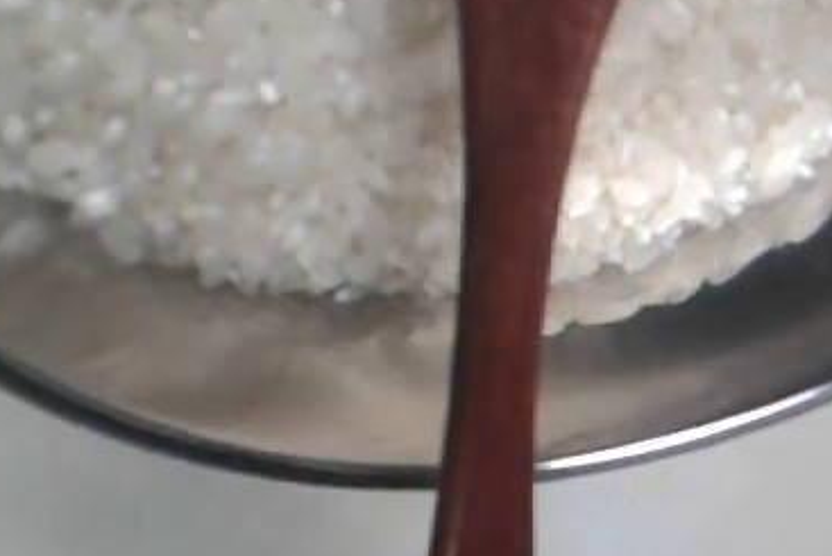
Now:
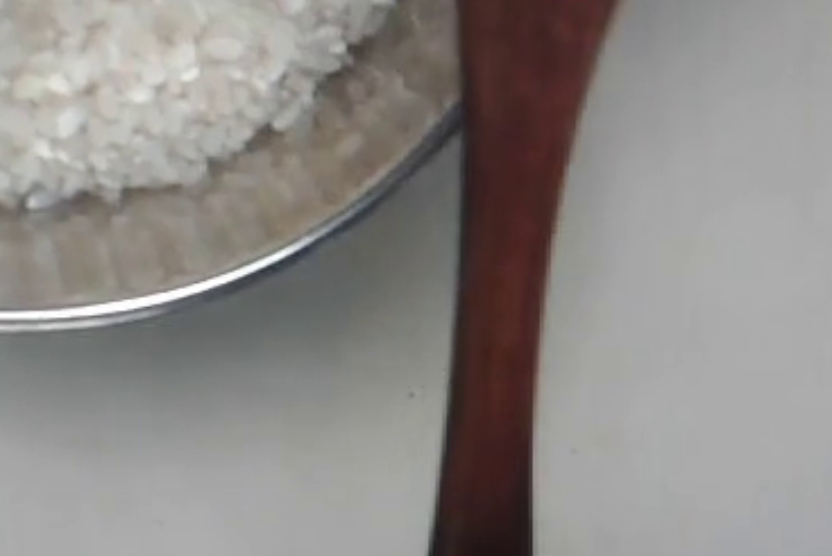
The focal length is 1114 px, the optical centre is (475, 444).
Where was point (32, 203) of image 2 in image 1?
[341, 296]
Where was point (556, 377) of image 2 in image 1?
hidden
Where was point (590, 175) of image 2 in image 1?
hidden
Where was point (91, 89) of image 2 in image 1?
hidden
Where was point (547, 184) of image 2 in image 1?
moved
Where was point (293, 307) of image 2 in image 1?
hidden
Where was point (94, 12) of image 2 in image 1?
hidden
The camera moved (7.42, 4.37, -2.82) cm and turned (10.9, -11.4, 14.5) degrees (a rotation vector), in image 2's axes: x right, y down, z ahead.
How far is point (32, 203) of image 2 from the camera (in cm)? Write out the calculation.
Match in image 1: (341, 296)
Lens distortion: small
Without the rotation = (341, 296) rotated by (-10.9, 11.4, -14.5) degrees = (556, 517)
Parallax in x = 556 - 32 = 524 px
Pixels from centre = 556 - 475 = 81 px
Depth = (focal length × move right - pixels from centre × move ahead) / parallax = (1114 × 7.42 - 81 × (-2.82)) / 524 = (8265.88 - (-228.42)) / 524 = 8494.3 / 524 = 16.2 cm
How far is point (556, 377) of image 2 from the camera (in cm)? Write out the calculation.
Match in image 1: hidden, so can't triangulate
Depth by eye ≈ 26.8 cm
